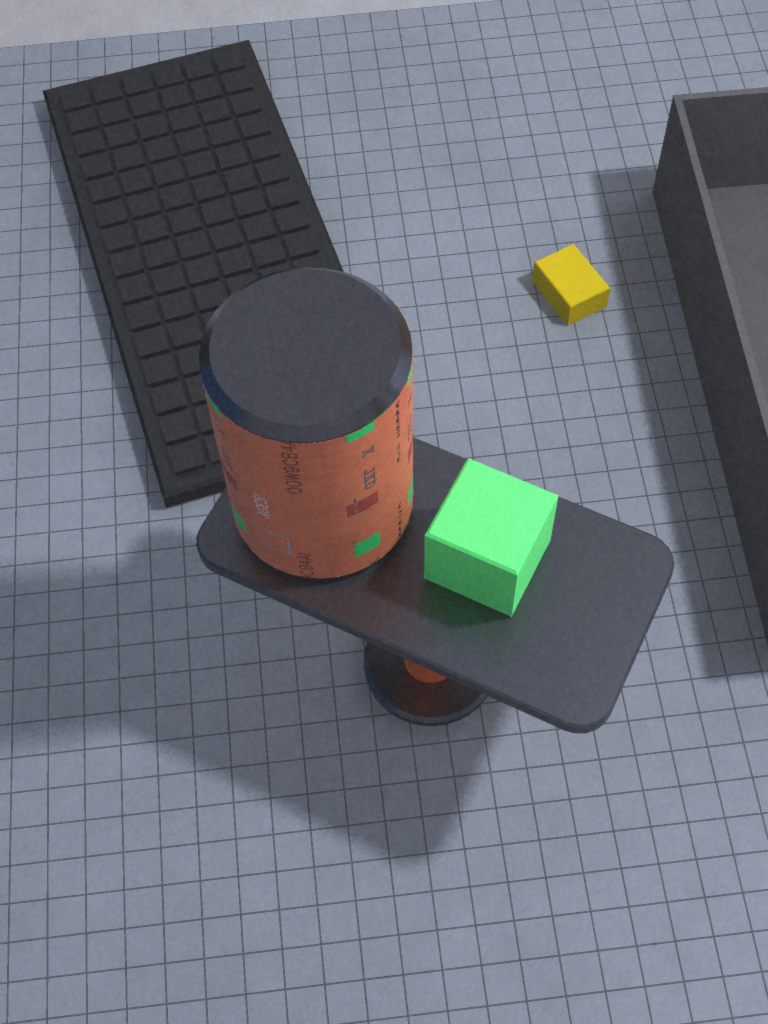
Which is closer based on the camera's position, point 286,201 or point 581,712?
point 581,712

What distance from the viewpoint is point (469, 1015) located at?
23.07 inches

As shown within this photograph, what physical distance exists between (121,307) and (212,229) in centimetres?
7.0

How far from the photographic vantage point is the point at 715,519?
700 millimetres

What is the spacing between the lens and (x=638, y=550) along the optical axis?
560mm

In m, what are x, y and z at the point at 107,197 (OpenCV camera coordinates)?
(-0.157, -0.179, 0.791)

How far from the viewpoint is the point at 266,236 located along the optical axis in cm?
77.5

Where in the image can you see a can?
[313, 418]

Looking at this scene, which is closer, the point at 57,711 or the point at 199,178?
the point at 57,711

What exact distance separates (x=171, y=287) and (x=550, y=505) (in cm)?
31.6

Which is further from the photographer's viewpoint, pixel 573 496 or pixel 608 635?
pixel 573 496

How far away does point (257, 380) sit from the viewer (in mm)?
470

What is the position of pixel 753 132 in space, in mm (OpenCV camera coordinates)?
(204, -209, 767)

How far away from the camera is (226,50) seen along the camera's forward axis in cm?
84.7

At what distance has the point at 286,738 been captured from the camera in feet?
2.12

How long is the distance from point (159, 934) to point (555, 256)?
0.41 metres

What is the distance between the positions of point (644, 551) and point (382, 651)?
0.15 m

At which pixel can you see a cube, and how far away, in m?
[489,536], 0.521 m

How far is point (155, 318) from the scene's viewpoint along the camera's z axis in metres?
0.75
